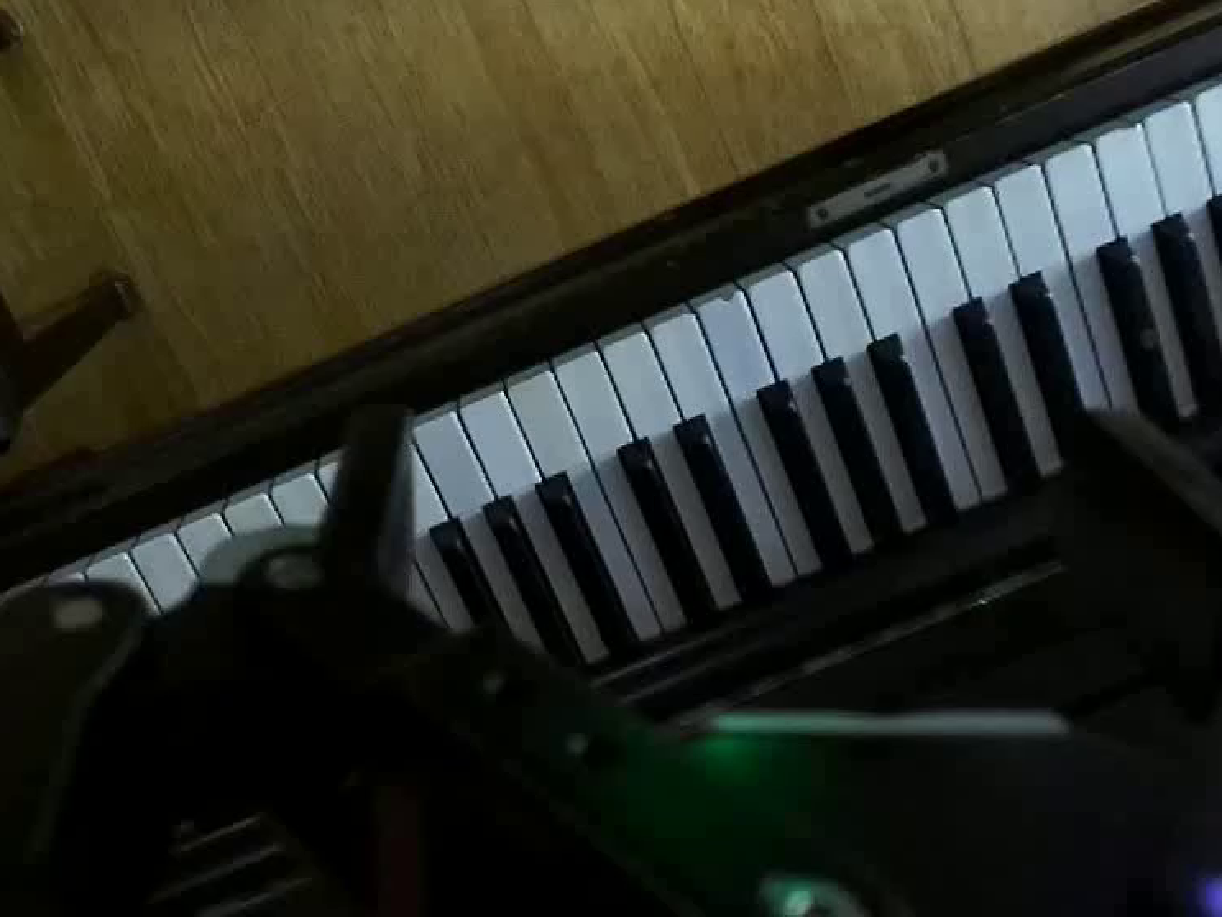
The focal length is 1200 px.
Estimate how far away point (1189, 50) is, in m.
0.521
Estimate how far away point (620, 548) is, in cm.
56.3
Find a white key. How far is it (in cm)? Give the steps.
Position in the image: (871, 253)
Edge pixels: (865, 234), (959, 508)
Apparent span = √((959 − 865)² + (508 − 234)²) = 290 px
True span ≈ 13.8 cm
Depth = focal length × true span / apparent span = 1200 × 13.8 / 290 = 57.1 cm
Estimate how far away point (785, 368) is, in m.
0.546
